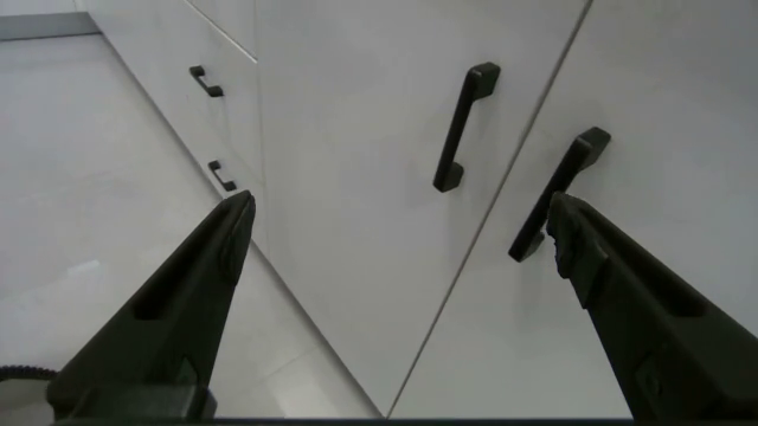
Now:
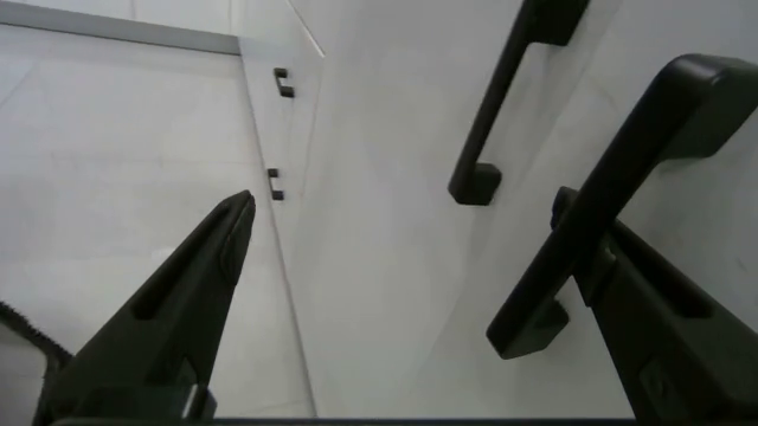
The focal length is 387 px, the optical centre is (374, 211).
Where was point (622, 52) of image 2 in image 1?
[521, 109]
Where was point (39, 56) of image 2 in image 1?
out of view
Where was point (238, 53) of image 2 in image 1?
[97, 32]
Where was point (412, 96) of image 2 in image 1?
[378, 111]
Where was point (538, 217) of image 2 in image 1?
[492, 190]
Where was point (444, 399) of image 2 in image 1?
[453, 300]
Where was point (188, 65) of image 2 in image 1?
[40, 60]
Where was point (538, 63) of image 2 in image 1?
[477, 107]
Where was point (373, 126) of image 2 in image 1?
[341, 129]
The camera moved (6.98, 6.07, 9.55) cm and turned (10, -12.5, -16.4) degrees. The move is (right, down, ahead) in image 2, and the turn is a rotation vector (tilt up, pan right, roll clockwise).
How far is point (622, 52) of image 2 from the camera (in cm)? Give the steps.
Match in image 1: (521, 109)
Lens distortion: small
With the camera's turn undone = (521, 109) rotated by (-10, 12.5, 16.4) degrees = (639, 233)
Shift in y = 233 - 52 = 181 px
Pixels from centre = 233 - 211 = 22 px
Depth = (focal length * move down - pixels from centre * move ahead) / shift = (387 * 6.07 - 22 * 9.55) / 181 = (2349.09 - 210.1) / 181 = 2138.99 / 181 = 11.8 cm
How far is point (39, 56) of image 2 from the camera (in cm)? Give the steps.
Match in image 1: out of view, so can't triangulate
Depth by eye ≈ 149.6 cm
